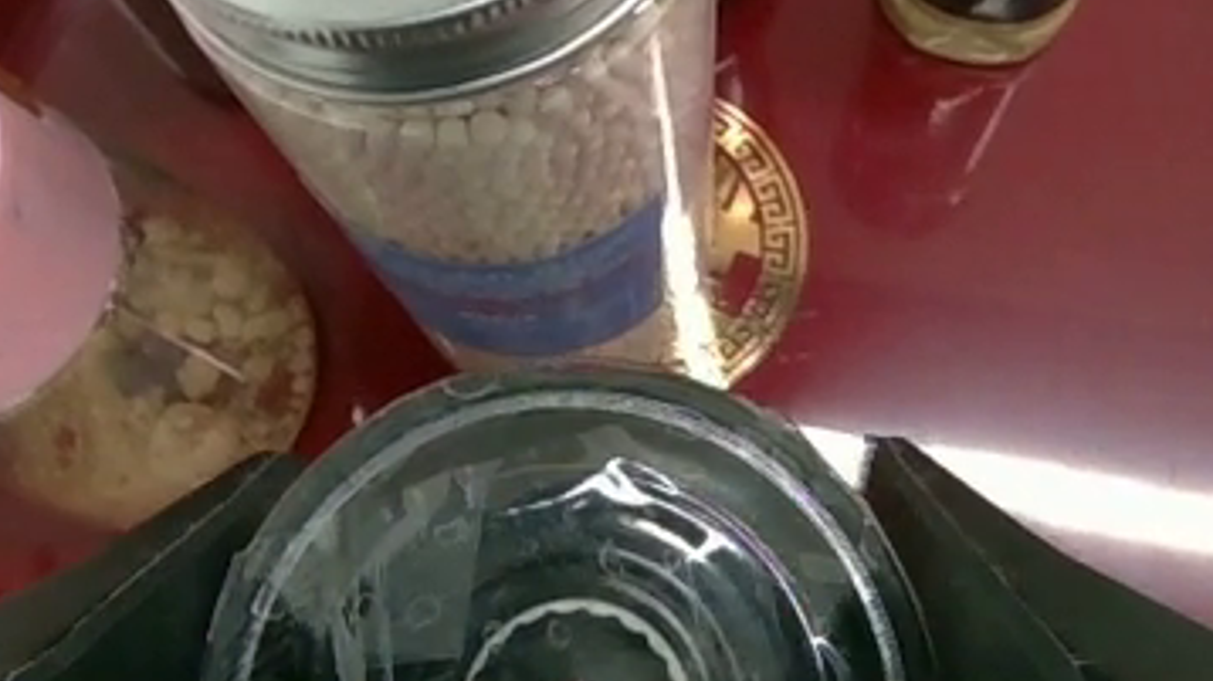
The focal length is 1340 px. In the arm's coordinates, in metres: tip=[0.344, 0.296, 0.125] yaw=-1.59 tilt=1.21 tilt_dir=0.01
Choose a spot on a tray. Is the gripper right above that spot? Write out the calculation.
Tray: at (1157, 276)
Going straight down, the gripper lands at: (581, 476)
Gap right in the image ≈ 0.099 m
Gap up in the image ≈ 0.057 m
Image right, in the arm's axes = (cos(yaw), sin(yaw)) = (cos(-1.59), sin(-1.59)) = (-0.019, -1.000)
Image up, in the arm's axes = (-sin(yaw), cos(yaw)) = (1.000, -0.019)
Move = gap right × image right + gap up × image up = 0.099 × (-0.019, -1.000) + 0.057 × (1.000, -0.019) = (0.055, -0.100) m
Target = tip + move = (0.344, 0.296) + (0.055, -0.100) = (0.399, 0.196) m
Distance to move = √(0.055² + (-0.100)²) = 0.114 m
Lined up (within 0.02 m)? 0.114 ≥ 0.02, so no
